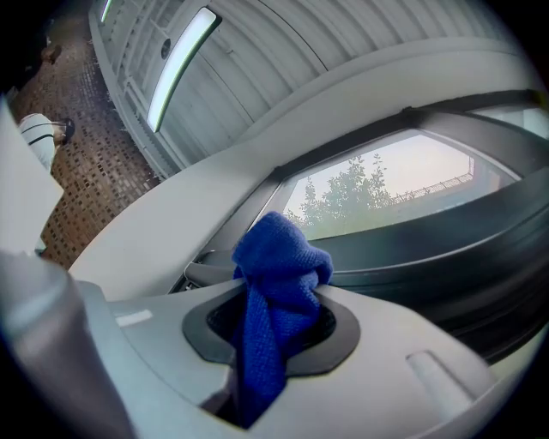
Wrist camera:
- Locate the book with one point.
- This image doesn't seem to have a book in it.
- Where in the image do you see the cloth, and how far from the camera (in inches)?
- <276, 292>, 3.1 inches
- Looking at this photo, what's the depth of the surface at <298, 107>?
- 25.1 inches
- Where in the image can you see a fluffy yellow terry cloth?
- This image doesn't seem to have a fluffy yellow terry cloth in it.
